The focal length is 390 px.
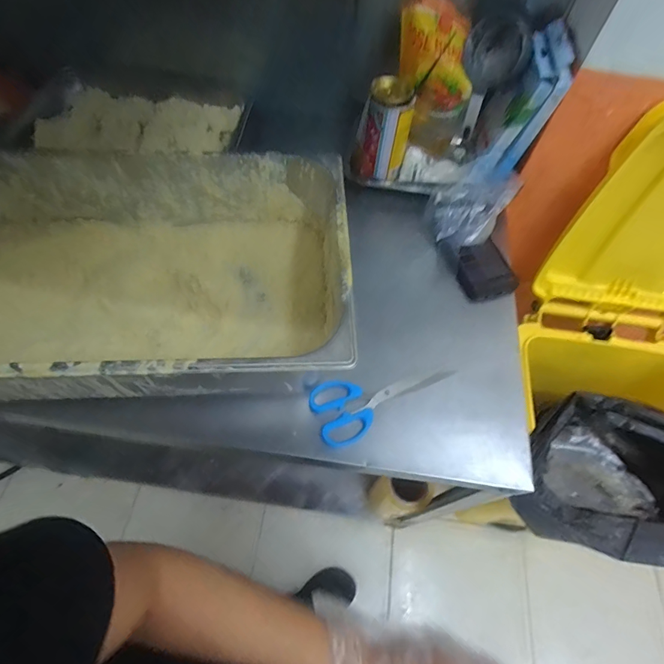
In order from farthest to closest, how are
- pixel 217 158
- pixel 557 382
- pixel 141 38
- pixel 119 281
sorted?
pixel 557 382, pixel 141 38, pixel 119 281, pixel 217 158

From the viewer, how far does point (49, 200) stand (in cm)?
54.9

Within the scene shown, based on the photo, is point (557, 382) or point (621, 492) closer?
point (621, 492)

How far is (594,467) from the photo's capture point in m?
0.776

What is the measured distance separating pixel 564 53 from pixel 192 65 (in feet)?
2.387

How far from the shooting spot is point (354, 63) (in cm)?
65.4

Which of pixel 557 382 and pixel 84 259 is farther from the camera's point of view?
pixel 557 382

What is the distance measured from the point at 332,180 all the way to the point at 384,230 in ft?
0.609

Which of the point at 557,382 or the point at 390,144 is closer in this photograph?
the point at 390,144

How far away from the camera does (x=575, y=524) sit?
67.1cm

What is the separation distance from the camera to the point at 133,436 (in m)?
0.509

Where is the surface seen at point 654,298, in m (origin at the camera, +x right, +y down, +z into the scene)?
(0.674, -0.069, 0.824)

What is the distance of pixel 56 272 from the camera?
0.573 meters

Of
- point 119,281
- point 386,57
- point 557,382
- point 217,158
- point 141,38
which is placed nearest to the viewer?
point 217,158

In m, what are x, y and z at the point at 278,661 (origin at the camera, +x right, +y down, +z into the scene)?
(-0.043, 0.267, 0.320)

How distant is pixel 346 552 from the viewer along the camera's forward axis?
1124 mm

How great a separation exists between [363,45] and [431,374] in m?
0.538

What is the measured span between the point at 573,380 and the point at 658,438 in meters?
0.270

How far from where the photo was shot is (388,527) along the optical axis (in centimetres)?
114.3

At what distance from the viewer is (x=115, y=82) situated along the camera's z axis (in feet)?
2.501

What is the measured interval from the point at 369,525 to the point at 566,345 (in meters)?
0.727

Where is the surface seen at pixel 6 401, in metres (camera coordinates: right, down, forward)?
(-0.408, 0.088, 0.495)

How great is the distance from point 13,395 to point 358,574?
39.63 inches
